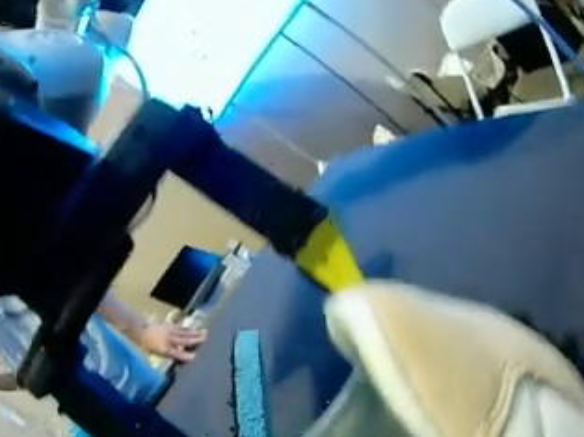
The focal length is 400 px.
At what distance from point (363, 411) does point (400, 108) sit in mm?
2200

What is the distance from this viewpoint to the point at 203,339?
846 millimetres

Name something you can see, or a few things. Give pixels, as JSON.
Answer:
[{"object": "insole", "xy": [250, 395]}]

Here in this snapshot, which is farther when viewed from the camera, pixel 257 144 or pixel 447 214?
pixel 257 144

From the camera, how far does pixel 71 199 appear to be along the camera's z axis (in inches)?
4.90

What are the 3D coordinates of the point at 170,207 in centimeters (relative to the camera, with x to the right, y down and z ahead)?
(-67.6, -7.6, 213.3)

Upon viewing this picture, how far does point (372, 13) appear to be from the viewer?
2020 millimetres

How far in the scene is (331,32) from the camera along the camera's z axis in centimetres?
199.9

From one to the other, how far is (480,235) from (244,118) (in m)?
1.93

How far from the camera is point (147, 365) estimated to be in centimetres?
100.2

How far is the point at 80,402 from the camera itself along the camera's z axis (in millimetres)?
125

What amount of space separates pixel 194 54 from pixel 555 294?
6.202 ft

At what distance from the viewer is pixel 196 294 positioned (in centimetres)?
182.2

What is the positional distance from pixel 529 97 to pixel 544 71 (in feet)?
0.90

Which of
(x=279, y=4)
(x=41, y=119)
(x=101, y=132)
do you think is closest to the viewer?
(x=41, y=119)

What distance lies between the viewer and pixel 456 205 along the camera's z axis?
1.061ft

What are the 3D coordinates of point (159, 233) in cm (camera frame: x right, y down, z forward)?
(-74.9, 6.9, 214.2)

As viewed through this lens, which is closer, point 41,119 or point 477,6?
point 41,119
